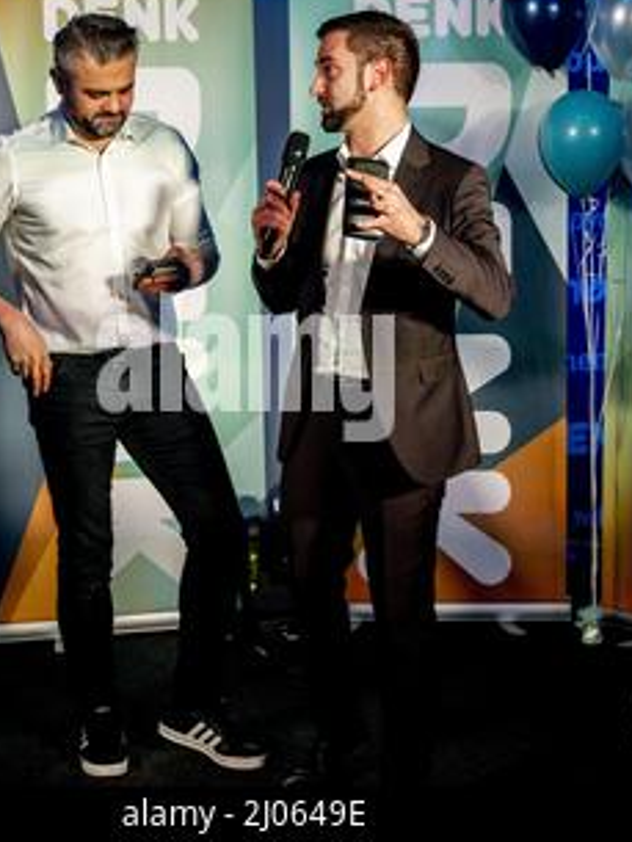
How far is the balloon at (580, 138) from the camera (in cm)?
427.0
